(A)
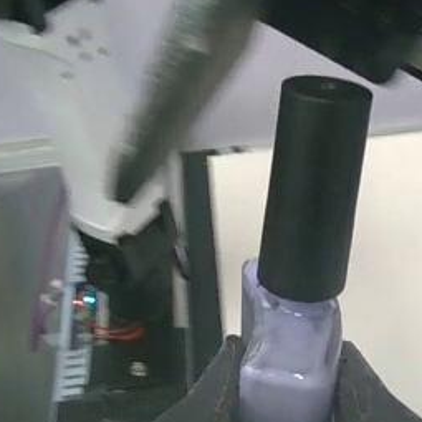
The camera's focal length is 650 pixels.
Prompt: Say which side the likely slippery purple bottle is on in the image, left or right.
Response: right

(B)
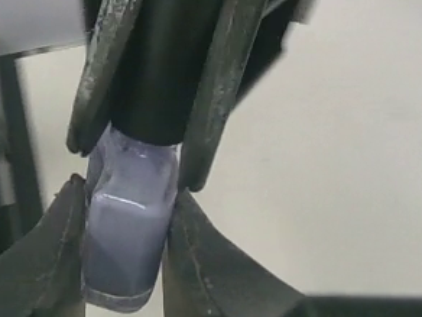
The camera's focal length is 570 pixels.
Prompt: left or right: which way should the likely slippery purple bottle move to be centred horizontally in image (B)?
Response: right

